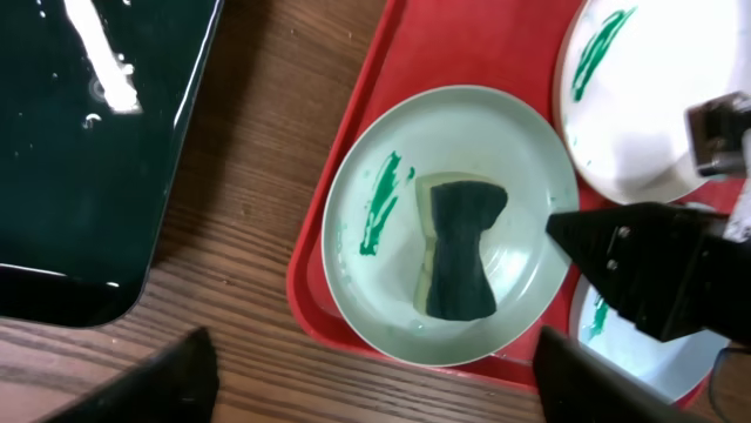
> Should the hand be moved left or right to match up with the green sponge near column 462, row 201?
right
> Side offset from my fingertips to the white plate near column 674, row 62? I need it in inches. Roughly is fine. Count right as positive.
9
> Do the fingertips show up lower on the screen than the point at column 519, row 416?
no
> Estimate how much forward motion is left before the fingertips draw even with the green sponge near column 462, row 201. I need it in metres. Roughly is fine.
0.14
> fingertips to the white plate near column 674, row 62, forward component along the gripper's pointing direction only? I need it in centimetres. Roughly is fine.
24
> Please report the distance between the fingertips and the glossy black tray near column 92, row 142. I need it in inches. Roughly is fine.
8
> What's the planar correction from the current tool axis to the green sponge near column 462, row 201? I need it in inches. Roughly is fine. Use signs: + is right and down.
(2, 1)
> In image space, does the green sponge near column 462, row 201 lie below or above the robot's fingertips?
above
